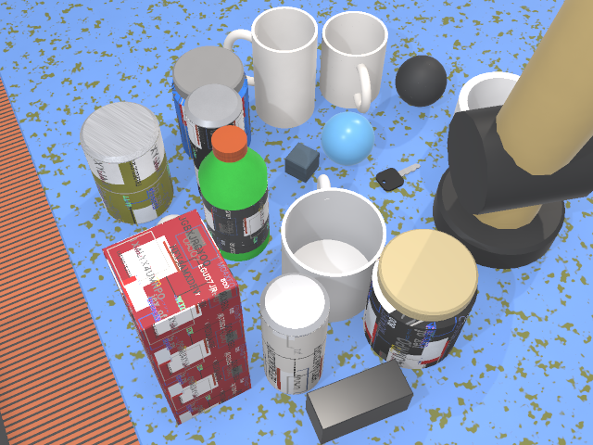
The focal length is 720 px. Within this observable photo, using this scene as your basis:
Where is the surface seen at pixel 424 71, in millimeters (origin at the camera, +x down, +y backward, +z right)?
(-162, -779, 138)

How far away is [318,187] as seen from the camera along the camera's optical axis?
70.0cm

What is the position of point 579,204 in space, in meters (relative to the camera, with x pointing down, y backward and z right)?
(-0.019, -0.753, 0.292)

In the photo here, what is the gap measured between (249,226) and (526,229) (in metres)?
0.27

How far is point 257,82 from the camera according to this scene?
0.77m

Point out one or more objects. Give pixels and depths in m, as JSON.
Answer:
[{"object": "block", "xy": [302, 162], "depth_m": 0.746}, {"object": "mug", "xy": [282, 69], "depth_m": 0.730}]

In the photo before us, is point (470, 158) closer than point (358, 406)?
No

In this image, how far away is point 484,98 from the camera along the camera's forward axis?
0.81m

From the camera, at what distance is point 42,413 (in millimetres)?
1309

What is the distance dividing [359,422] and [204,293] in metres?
0.21

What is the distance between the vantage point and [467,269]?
582 mm

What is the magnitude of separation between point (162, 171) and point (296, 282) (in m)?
0.22

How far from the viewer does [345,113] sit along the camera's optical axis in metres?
0.75

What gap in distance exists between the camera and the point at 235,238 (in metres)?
0.68

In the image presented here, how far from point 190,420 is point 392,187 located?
31.5cm

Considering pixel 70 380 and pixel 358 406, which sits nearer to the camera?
pixel 358 406

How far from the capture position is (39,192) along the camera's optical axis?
5.179 feet
